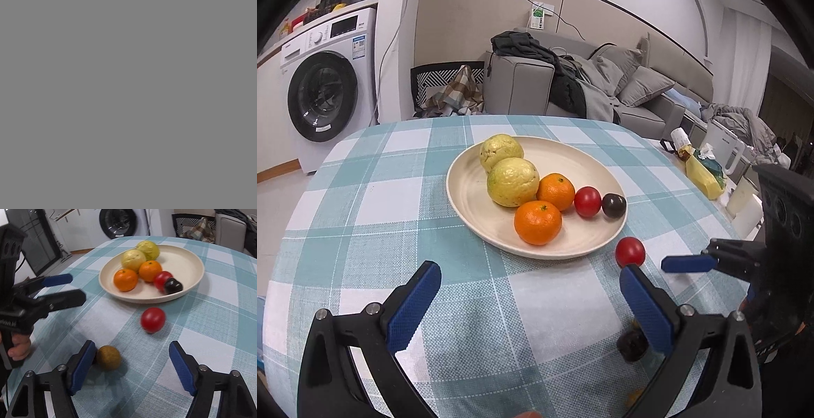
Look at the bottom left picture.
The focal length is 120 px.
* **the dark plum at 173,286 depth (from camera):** 149 mm
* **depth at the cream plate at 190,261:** 212 mm
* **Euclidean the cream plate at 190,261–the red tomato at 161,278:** 103 mm
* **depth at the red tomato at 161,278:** 171 mm
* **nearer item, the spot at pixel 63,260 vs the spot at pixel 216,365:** The spot at pixel 216,365
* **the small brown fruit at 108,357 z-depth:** 118 mm
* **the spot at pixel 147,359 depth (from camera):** 132 mm
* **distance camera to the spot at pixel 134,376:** 122 mm
